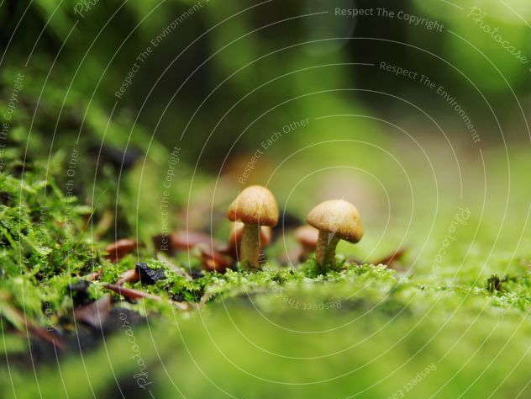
Give an estimate of the overall length of the thin pale stem @ [249, 247]. Tell me briefly.
It comes to about 1.5 centimeters.
Looking at the picture, what's the actual width of the mushroom @ [252, 219]? Tell me briefly.
1.4 centimeters wide.
length the mushroom cap @ [338, 220] please
Tell me briefly.
1.6 centimeters or so.
The mushroom @ [252, 219] length? Tell me briefly.
Roughly 2.5 centimeters.
